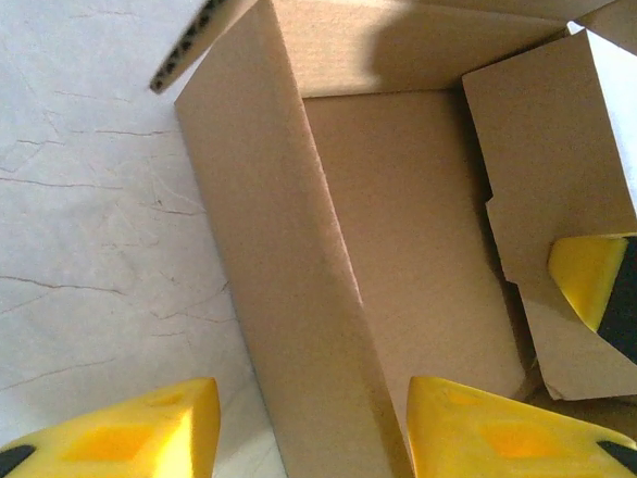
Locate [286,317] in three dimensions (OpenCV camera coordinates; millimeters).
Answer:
(-8, 18, 100)

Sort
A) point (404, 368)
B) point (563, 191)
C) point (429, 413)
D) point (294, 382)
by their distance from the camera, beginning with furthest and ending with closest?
1. point (563, 191)
2. point (404, 368)
3. point (294, 382)
4. point (429, 413)

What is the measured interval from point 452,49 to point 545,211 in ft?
0.261

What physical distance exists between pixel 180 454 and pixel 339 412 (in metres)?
0.035

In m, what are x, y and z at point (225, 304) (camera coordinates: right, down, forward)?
(-0.027, 0.019, 0.122)

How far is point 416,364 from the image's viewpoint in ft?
0.528

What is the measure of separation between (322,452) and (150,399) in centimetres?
4.5

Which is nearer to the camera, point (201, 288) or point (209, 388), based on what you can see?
point (209, 388)

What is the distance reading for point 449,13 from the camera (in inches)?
4.94

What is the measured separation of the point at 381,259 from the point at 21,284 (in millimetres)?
111

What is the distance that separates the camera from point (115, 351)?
0.340ft

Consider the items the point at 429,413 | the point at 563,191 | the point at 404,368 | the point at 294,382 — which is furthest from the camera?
the point at 563,191

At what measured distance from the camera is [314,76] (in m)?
0.135

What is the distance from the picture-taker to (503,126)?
7.44 inches

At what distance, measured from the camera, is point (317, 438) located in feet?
0.334

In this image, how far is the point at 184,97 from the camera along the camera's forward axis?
0.375ft

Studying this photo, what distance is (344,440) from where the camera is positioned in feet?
0.302

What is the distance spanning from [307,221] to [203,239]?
4.8 centimetres

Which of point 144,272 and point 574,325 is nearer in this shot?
point 144,272

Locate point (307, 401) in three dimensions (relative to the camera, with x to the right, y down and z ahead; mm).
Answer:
(-3, 39, 102)

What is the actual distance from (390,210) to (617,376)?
0.375 feet

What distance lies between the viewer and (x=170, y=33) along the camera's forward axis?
0.124 meters

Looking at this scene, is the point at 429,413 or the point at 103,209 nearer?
the point at 429,413
